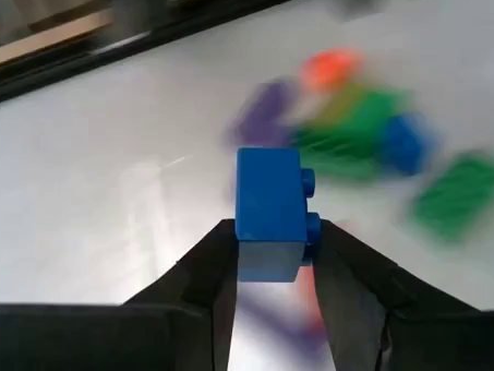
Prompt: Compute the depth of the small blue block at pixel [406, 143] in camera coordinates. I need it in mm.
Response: Maybe 235 mm.

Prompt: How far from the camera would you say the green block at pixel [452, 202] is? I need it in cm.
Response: 22.6 cm from the camera.

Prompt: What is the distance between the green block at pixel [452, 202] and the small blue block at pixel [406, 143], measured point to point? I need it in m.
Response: That's roughly 0.047 m.

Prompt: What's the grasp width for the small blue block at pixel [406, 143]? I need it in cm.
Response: Somewhere near 3.1 cm.

